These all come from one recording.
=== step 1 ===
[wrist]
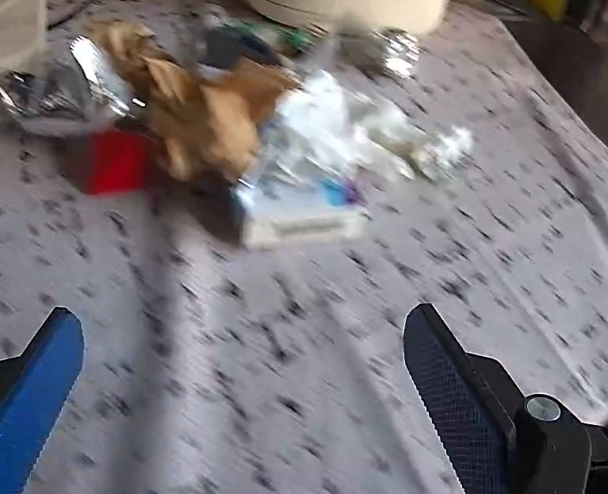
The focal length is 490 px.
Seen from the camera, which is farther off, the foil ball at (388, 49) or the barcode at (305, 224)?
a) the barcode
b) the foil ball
b)
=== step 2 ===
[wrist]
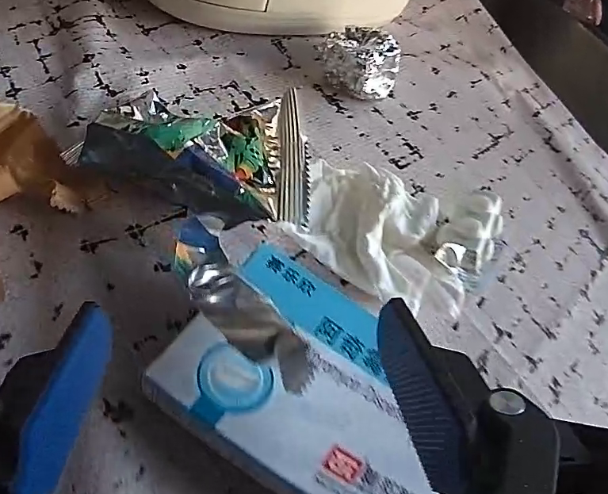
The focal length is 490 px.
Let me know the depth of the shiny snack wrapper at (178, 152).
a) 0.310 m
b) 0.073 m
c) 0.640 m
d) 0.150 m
d)
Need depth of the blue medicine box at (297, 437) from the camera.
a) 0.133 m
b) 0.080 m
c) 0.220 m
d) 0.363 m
a)
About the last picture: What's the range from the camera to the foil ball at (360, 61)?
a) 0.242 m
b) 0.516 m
a)
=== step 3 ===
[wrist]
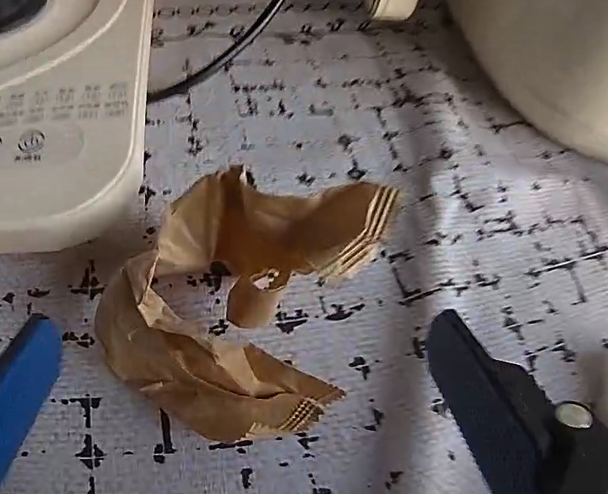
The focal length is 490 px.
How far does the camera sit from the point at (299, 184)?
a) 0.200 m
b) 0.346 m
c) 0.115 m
a)
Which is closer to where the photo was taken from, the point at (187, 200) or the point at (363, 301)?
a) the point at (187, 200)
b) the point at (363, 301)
a)
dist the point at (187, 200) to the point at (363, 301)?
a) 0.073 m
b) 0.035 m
a)
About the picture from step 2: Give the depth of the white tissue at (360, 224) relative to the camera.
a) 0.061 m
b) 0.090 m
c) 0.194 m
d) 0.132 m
c)
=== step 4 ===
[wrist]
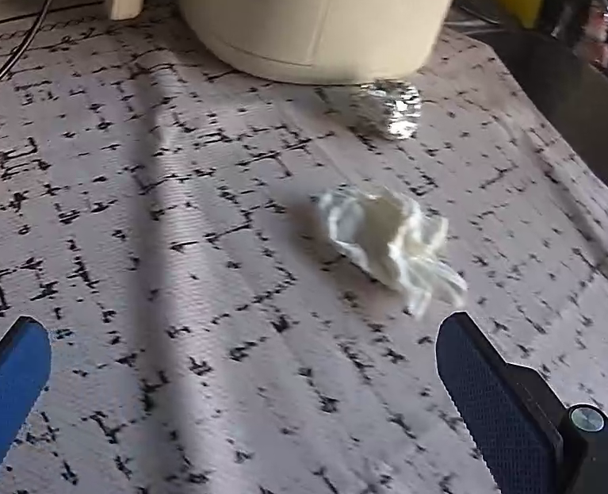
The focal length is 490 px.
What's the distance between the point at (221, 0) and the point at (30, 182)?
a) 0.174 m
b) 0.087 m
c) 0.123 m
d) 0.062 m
a)
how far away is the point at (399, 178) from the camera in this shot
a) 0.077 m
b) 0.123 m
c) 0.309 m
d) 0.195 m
c)
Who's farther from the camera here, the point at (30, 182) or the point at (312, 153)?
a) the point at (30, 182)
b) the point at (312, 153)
b)
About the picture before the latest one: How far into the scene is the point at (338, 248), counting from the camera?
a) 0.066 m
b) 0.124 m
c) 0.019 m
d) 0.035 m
b)
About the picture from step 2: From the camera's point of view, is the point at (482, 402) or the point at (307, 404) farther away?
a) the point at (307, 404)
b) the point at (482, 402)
a)
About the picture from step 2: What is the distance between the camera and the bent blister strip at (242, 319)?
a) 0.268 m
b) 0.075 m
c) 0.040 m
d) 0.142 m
d)
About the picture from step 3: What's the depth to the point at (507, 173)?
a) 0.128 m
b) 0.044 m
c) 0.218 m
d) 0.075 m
c)
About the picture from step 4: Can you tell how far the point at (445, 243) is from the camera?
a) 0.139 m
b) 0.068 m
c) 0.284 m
c)
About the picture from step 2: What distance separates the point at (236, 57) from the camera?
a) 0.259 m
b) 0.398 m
a)
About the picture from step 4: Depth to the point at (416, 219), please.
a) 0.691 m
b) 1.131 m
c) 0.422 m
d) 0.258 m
d)
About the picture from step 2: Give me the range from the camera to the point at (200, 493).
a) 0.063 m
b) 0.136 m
b)
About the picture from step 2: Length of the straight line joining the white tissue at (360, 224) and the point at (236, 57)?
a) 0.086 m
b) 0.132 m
b)
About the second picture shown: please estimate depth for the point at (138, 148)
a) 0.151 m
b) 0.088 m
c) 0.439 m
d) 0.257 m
a)
